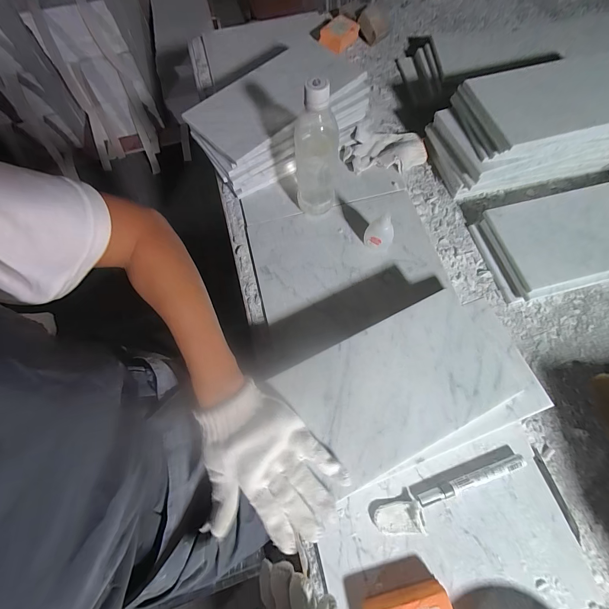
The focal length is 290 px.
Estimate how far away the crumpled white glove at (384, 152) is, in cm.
56.3
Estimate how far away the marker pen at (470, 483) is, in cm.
36.7
